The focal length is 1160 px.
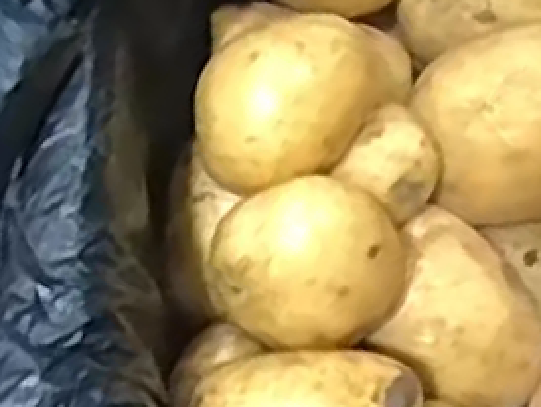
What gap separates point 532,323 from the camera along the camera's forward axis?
544mm

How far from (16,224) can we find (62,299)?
0.114ft

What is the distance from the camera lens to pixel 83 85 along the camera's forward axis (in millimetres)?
430

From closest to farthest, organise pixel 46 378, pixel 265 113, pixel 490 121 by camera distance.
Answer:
pixel 46 378
pixel 265 113
pixel 490 121

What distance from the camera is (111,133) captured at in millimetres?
435

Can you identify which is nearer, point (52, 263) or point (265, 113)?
point (52, 263)

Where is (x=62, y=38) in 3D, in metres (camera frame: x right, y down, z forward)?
(-0.074, -0.059, 0.419)

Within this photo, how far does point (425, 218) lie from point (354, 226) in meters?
0.096

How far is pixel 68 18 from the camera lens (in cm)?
42.0

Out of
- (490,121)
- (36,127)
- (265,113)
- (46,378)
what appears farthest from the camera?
(490,121)

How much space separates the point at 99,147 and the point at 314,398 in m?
0.126

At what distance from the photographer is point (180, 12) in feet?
1.589

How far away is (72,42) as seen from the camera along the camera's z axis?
1.381 ft

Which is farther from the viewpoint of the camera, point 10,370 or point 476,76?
point 476,76

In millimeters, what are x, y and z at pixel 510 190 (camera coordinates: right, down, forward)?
(113, -6, 543)

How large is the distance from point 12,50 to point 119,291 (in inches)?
3.61

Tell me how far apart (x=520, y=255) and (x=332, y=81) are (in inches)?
6.47

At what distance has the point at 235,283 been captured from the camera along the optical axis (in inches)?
18.49

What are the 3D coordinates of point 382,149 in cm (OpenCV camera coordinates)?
(4.9, -2.4, 50.8)

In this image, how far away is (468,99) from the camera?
0.528 metres

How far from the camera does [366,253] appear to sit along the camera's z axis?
461 millimetres

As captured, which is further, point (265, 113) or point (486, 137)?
point (486, 137)

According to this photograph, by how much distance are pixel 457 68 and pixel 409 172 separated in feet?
0.208
